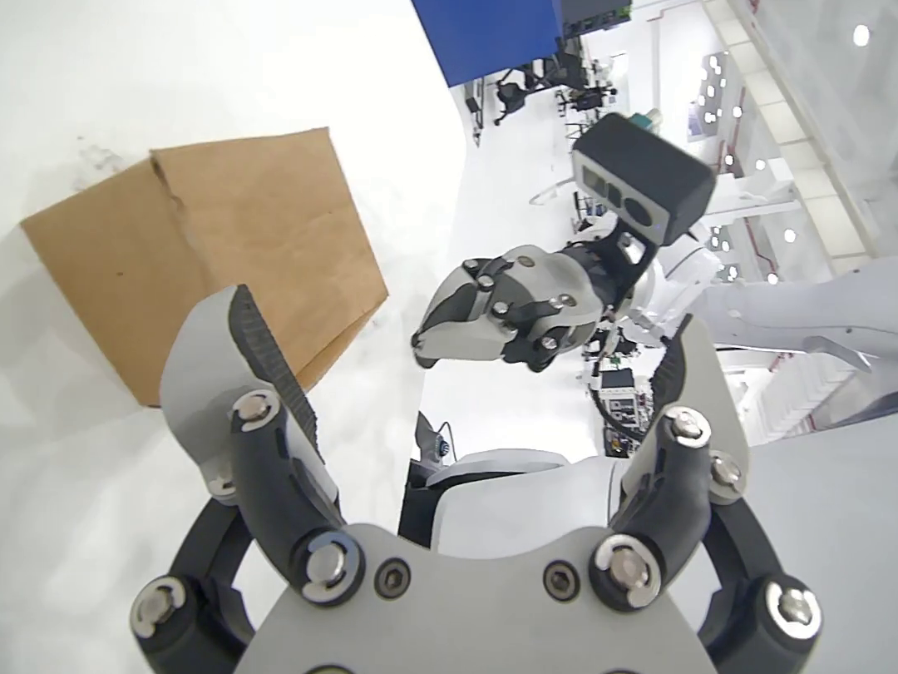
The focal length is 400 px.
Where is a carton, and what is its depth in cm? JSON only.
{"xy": [206, 243], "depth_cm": 11.8}
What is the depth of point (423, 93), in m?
0.453
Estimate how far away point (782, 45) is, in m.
5.903
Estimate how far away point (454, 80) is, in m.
0.951
